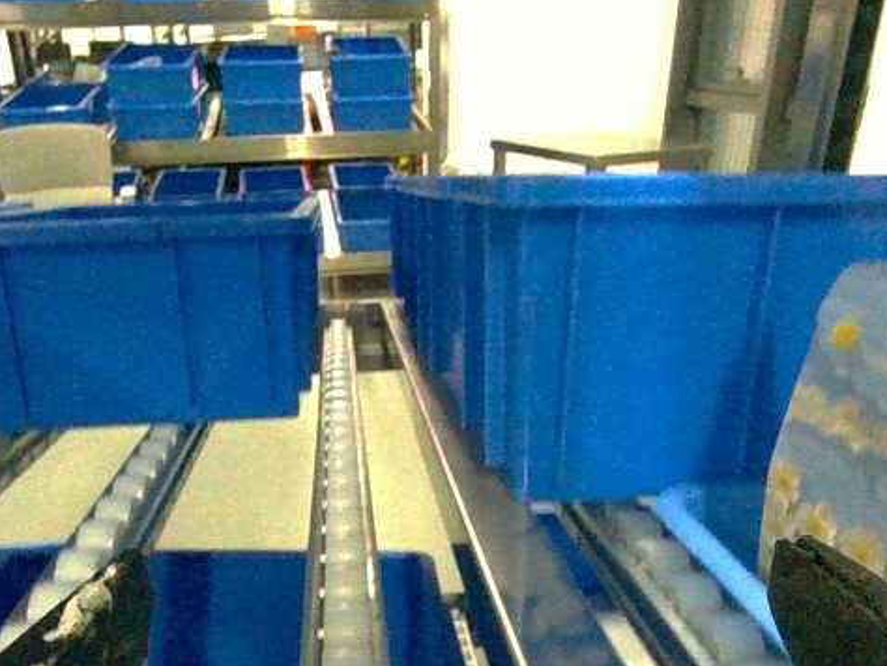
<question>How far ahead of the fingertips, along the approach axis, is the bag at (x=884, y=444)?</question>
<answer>Around 14.6 centimetres</answer>
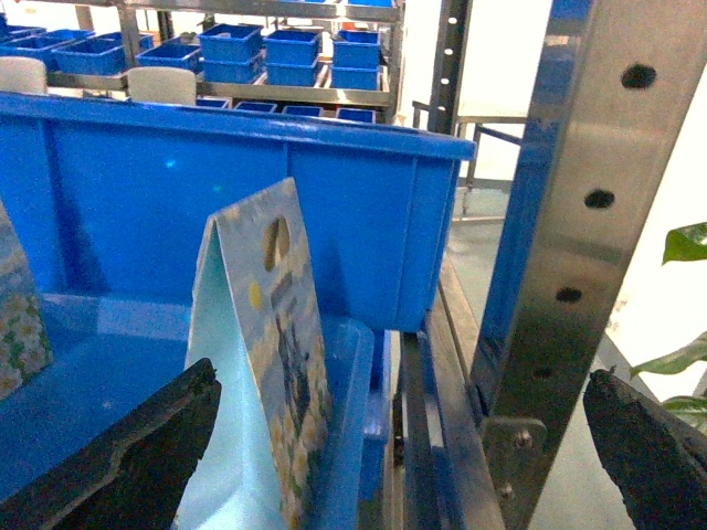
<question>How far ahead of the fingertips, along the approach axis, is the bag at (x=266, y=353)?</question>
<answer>Around 6.6 centimetres</answer>
